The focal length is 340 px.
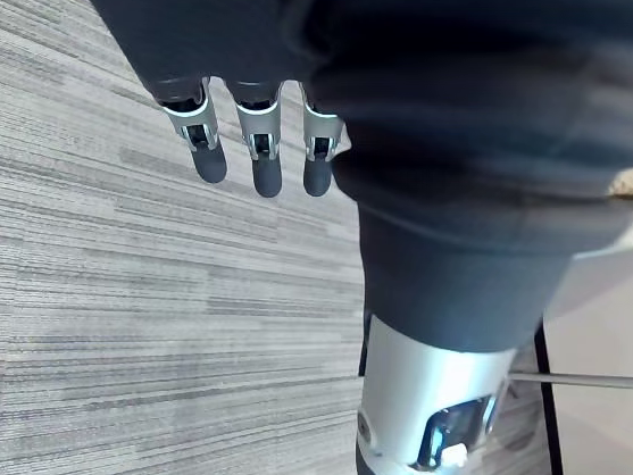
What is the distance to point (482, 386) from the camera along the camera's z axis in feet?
0.26

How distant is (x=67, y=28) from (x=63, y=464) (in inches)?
24.61

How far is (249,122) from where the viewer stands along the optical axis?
146mm

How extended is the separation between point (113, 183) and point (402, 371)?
23.32 inches

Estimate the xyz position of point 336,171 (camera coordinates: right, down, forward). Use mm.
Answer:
(4, -15, 74)

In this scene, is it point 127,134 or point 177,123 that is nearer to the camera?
point 177,123

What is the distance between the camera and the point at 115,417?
0.51 meters

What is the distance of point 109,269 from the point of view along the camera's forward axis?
1.748 ft

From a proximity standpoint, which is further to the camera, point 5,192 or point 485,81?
point 5,192

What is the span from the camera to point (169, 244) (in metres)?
0.59

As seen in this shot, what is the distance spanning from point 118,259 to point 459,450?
568mm

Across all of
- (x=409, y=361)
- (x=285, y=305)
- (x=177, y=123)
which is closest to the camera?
(x=409, y=361)

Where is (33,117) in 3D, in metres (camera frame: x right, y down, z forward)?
(-0.399, -0.170, 0.501)

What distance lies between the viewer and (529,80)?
4.7 cm

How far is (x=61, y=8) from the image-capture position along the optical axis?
0.54 meters

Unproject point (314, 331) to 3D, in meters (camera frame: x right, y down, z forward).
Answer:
(-0.005, 0.203, 0.744)

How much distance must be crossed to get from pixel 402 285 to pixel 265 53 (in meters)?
0.06

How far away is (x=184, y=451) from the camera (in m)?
0.55

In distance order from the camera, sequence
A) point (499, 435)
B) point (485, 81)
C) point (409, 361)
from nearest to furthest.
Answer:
point (485, 81) < point (409, 361) < point (499, 435)

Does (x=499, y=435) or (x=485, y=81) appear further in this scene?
(x=499, y=435)

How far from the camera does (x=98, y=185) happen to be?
53.9 centimetres

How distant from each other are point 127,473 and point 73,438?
9.4 centimetres

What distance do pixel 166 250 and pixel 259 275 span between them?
0.584 ft
